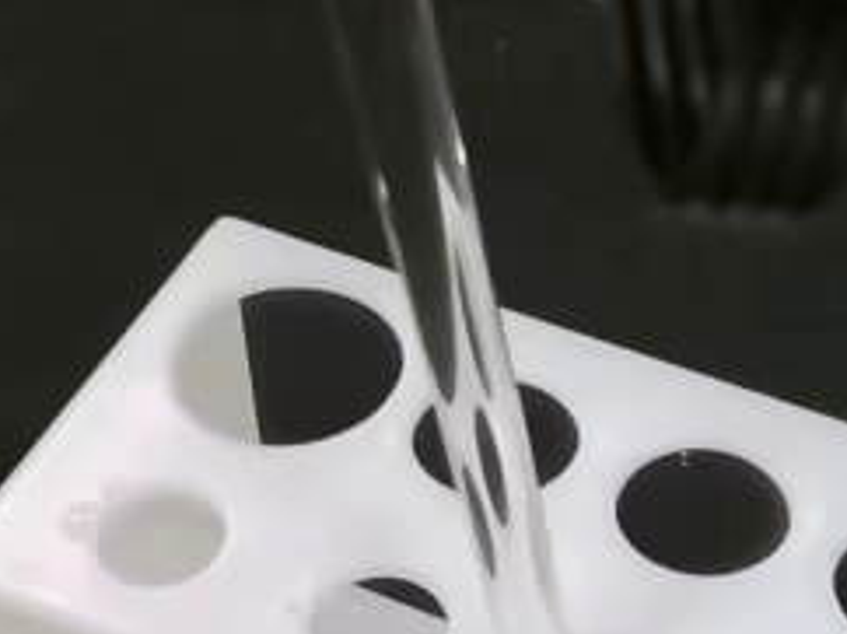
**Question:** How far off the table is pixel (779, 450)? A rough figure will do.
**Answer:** Approx. 9 cm.

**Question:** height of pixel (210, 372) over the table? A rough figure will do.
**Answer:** Approx. 8 cm.

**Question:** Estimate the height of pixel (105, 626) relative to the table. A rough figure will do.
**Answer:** Approx. 9 cm.

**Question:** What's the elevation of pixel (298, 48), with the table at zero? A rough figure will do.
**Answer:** Approx. 0 cm.

